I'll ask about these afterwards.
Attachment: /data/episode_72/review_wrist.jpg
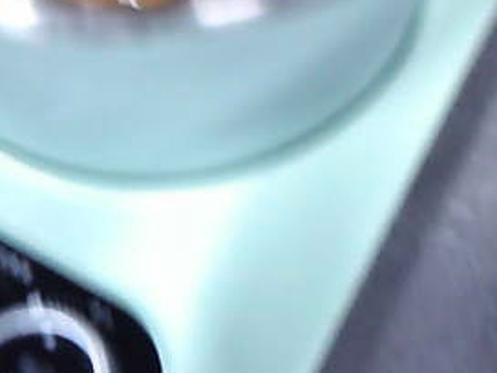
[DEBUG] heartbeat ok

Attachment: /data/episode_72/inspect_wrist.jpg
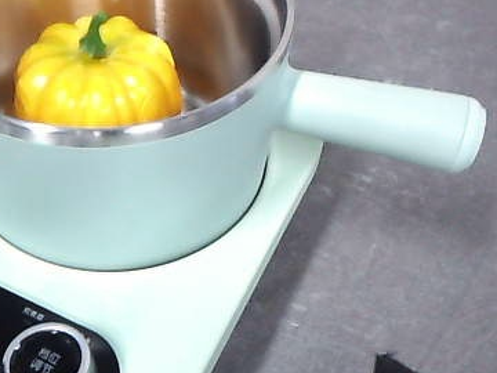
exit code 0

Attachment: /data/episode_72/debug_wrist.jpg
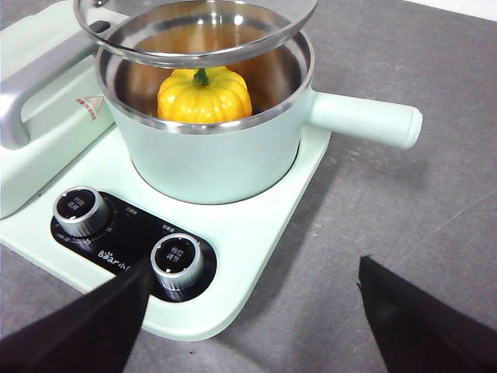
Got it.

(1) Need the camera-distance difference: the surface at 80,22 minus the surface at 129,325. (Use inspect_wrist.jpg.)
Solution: approximately 0.053 m
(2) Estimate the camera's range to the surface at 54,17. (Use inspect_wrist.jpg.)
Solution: approximately 0.314 m
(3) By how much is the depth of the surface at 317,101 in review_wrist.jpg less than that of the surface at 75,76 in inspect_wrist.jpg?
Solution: 0.090 m
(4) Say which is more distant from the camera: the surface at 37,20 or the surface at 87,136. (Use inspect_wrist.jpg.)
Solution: the surface at 37,20
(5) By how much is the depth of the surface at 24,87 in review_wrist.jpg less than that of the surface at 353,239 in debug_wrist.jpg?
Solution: 0.162 m
